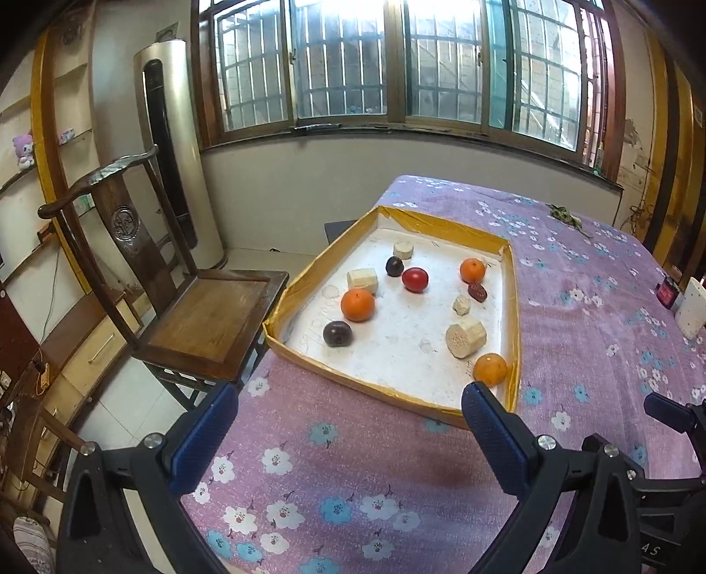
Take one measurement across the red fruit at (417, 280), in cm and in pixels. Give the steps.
Actual span ≈ 3.3 cm
Edges: (401, 280), (428, 280)
Apparent span = 428 − 401 = 27 px
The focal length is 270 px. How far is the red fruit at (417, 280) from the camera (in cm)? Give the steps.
Depth = focal length × actual span ÷ apparent span = 270 × 3.3 ÷ 27 = 33.0 cm
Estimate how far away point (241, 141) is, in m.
1.411
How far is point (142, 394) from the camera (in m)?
0.998
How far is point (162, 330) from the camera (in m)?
0.686
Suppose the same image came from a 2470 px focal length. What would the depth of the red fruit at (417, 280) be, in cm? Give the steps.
Depth = focal length × actual span ÷ apparent span = 2470 × 3.3 ÷ 27 = 301.9 cm
